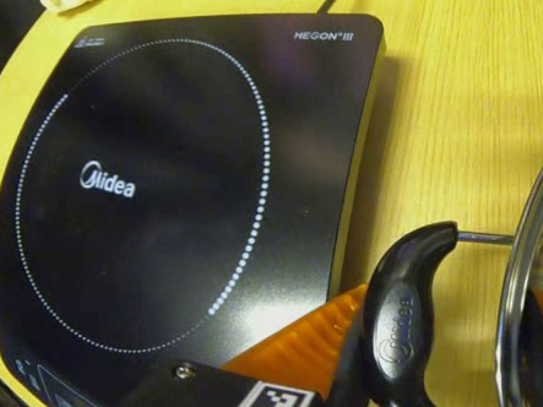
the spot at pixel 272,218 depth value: 0.165 meters
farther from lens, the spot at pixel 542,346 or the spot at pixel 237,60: the spot at pixel 237,60
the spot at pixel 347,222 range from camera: 0.162 meters
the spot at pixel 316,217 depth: 0.158 meters
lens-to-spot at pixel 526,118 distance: 0.176 meters
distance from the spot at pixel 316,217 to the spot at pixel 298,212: 0.008 meters
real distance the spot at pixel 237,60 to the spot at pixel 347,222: 0.114 meters
